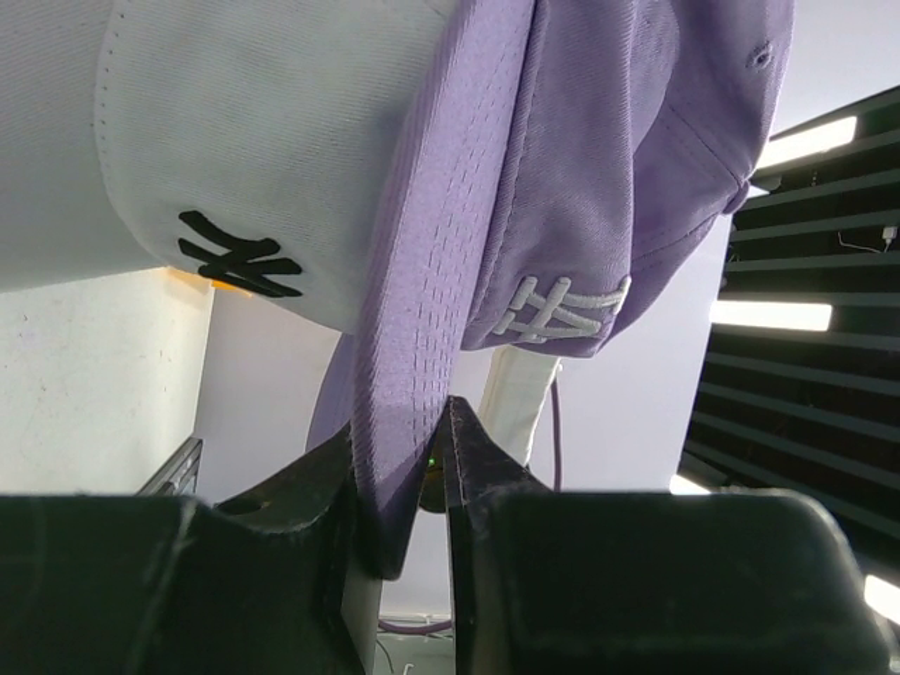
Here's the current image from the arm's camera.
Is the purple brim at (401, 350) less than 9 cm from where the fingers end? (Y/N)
Y
